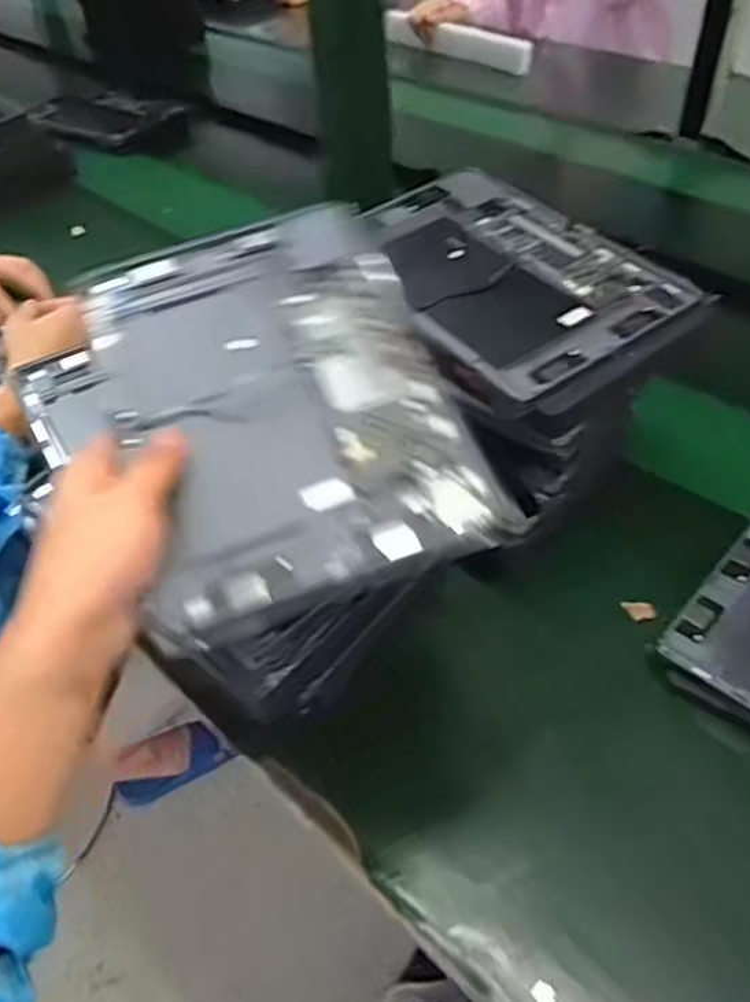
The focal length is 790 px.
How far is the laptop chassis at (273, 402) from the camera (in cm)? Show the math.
Opposite edges: (156, 251), (339, 598)
True size ~ 21.3 cm
Apparent size = sqrt((339 - 156)**2 + (598 - 251)**2) = 392 px
Depth = focal length * true size / apparent size = 790 * 21.3 / 392 = 42.9 cm
